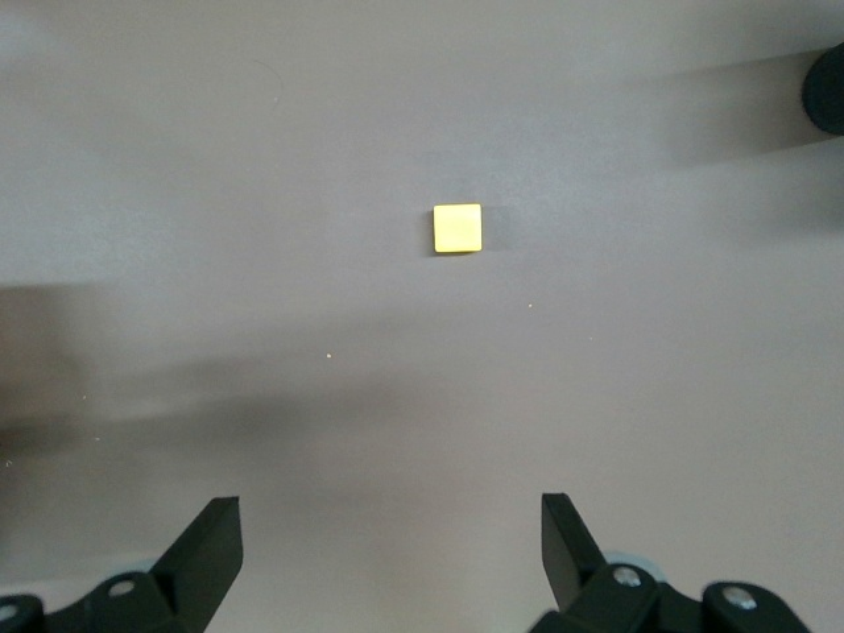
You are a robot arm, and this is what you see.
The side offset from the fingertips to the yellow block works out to 2.0 inches to the right.
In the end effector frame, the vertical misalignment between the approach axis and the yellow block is 4.3 inches up.
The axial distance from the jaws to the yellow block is 15.6 inches.
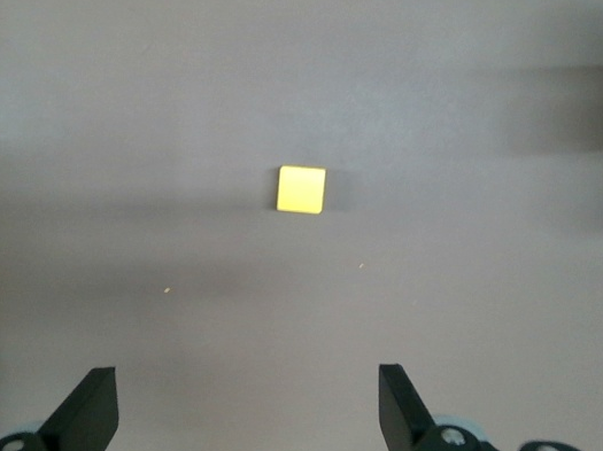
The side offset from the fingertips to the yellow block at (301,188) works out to 1.6 inches to the right.
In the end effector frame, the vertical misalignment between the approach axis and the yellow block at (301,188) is 1.8 inches up.
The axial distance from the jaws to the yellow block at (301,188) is 13.5 inches.
